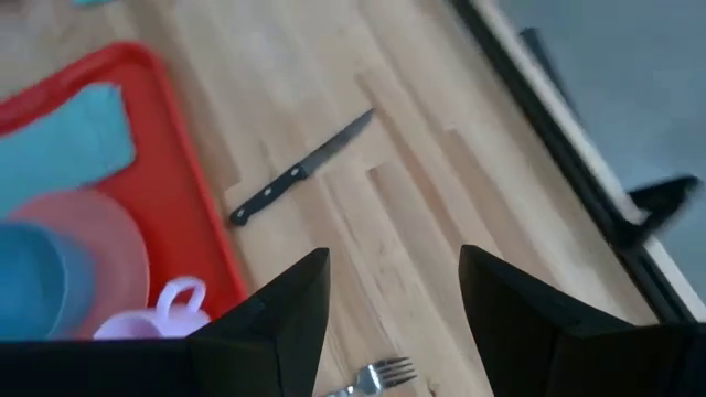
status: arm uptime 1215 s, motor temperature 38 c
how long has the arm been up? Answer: the arm has been up for 1215 s.
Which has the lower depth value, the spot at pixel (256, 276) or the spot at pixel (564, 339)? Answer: spot at pixel (564, 339)
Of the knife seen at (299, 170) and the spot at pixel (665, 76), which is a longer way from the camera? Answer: spot at pixel (665, 76)
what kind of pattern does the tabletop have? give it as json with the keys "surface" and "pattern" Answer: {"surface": "tabletop", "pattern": "wood grain in light and darker strips"}
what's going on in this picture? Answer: a gripper is over a wooden table with a black-handled knife and a fork on it, next to a red tray holding a folded teal cloth and some colourful dishes.
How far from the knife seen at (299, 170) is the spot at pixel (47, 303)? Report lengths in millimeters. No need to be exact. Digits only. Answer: 340
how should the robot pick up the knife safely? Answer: grip it by the handle and keep the blade pointed away from people.
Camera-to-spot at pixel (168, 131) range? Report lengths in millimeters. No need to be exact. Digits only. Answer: 457
